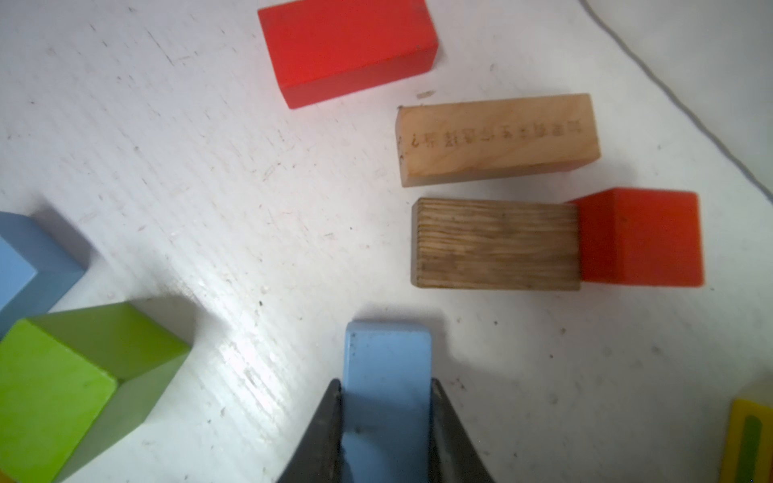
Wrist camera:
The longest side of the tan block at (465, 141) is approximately 7.6 centimeters.
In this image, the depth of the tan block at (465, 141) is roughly 9.8 centimeters.
